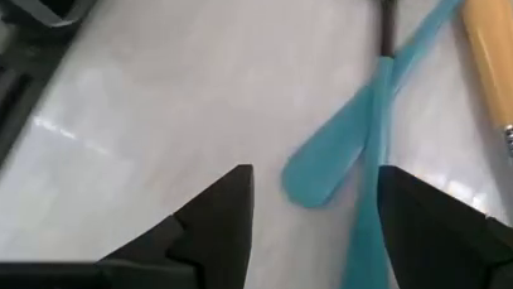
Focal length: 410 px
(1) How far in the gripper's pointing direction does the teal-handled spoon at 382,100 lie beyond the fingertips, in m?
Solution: 0.027
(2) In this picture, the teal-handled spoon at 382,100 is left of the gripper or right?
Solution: right
